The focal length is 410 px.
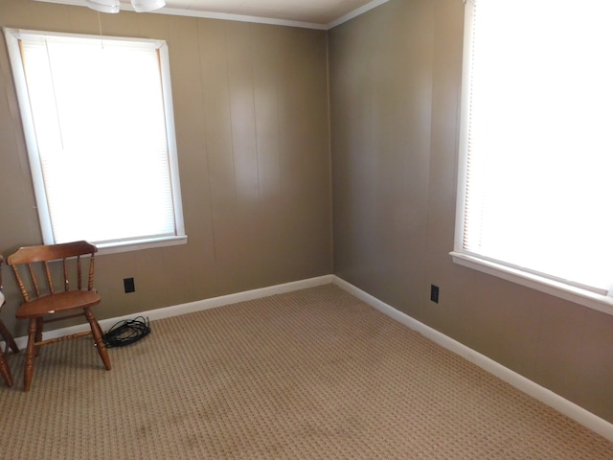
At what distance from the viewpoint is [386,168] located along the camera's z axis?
288 cm

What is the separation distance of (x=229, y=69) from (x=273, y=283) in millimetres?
1775

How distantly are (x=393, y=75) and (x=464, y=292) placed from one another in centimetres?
148

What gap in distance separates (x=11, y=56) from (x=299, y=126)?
1967 mm

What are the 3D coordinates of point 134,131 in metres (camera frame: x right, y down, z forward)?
(-1.21, -0.69, 2.86)

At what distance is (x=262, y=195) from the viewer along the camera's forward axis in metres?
3.36

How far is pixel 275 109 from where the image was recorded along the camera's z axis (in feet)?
10.7

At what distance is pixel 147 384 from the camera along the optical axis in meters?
2.31

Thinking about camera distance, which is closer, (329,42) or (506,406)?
(506,406)

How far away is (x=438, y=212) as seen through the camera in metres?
2.51

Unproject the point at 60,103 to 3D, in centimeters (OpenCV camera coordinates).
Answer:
(-160, -82, 263)

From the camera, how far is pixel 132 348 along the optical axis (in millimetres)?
2715

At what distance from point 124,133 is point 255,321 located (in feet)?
5.40

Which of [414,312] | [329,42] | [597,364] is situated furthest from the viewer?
[329,42]

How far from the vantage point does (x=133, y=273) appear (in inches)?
118

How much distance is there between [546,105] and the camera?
6.09 ft

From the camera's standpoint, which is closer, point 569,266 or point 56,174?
point 569,266

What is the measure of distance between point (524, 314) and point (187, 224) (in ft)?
7.64

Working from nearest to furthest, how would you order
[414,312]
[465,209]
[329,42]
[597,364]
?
[597,364], [465,209], [414,312], [329,42]

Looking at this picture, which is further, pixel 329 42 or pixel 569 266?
pixel 329 42

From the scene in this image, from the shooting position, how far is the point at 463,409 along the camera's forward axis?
2.02 metres

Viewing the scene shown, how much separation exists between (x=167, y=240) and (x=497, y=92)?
2.38m

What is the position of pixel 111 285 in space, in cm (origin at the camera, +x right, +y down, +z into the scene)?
(-142, 40, 295)
